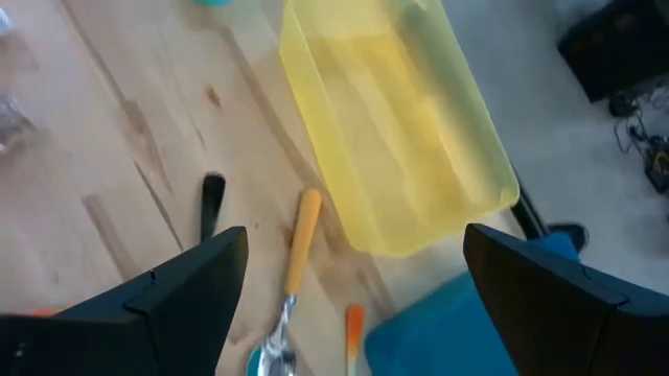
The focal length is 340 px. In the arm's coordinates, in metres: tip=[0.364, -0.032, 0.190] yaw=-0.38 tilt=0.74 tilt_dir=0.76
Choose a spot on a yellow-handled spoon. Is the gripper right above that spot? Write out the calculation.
Yellow-handled spoon: at (273, 355)
Going straight down, the gripper lands at: (261, 273)
Error right in the image ~ 0.013 m
Error up in the image ~ -0.064 m
Image right, in the arm's axes = (cos(yaw), sin(yaw)) = (cos(-0.38), sin(-0.38)) = (0.929, -0.371)
Image up, in the arm's axes = (-sin(yaw), cos(yaw)) = (0.371, 0.929)
Move = error right * image right + error up * image up = 0.013 * (0.929, -0.371) + (-0.064) * (0.371, 0.929) = (-0.012, -0.064) m
Goal = tip + move = (0.364, -0.032) + (-0.012, -0.064) = (0.352, -0.096) m
Distance to move = sqrt((-0.012)**2 + (-0.064)**2) = 0.065 m
Lined up (within 0.02 m)? 0.065 >= 0.02, so no
